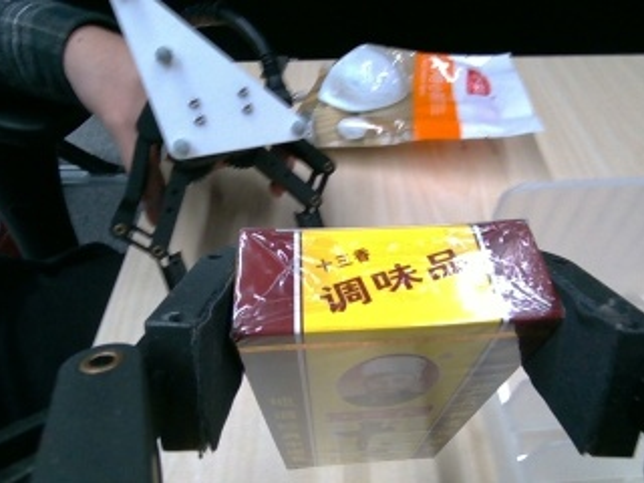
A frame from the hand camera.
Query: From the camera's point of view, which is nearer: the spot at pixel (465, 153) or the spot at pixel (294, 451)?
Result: the spot at pixel (294, 451)
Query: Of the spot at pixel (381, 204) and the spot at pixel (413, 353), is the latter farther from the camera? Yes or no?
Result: no
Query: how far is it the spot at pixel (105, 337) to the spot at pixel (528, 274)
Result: 0.262 metres
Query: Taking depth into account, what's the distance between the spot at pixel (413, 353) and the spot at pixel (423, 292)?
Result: 0.012 metres
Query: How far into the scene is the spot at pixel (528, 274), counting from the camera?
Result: 0.080 metres
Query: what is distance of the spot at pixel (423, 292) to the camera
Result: 0.078 metres
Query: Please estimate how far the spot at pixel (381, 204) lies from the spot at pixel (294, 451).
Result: 0.214 metres
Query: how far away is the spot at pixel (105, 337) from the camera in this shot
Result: 0.272 metres
